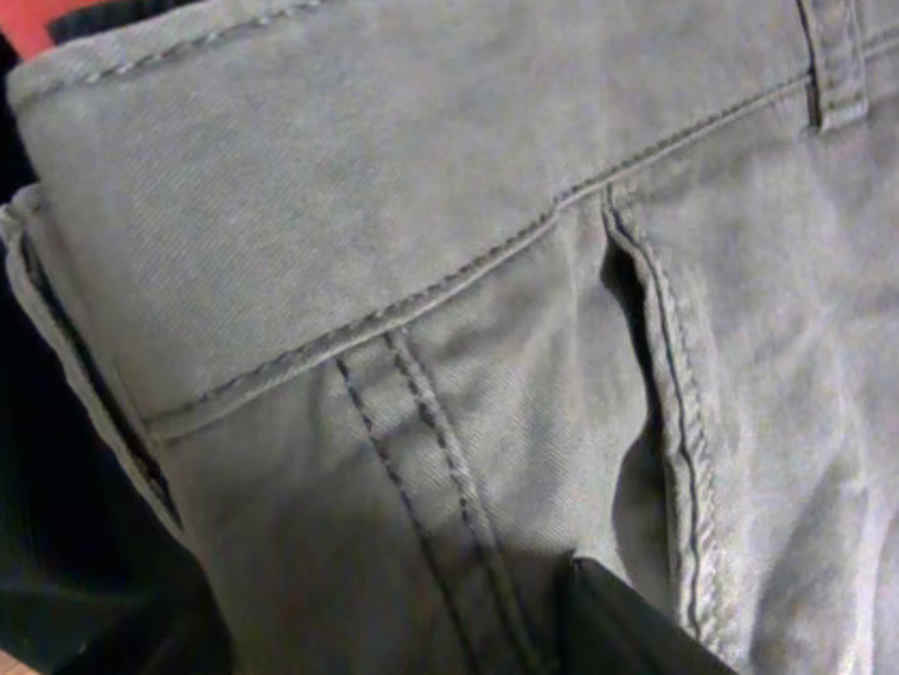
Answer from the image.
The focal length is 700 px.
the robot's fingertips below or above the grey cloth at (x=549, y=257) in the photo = below
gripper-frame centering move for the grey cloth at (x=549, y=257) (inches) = 0.9 right and 1.5 up
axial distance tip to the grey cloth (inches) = 1.1
